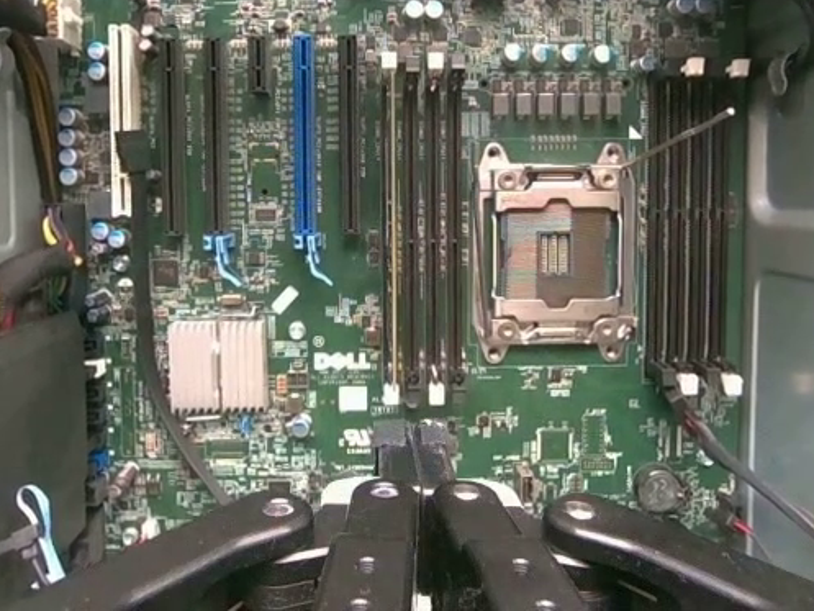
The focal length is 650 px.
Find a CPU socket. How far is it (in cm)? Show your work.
Position in the image: (554, 230)
Edge pixels: (555, 166), (555, 343)
Size in the image = 343 - 166 = 177 px
True size ≈ 8.3 cm
Depth = focal length * true size / size in the image = 650 * 8.3 / 177 = 30.5 cm
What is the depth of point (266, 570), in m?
0.093
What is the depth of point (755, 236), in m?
0.301
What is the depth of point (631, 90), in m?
0.303
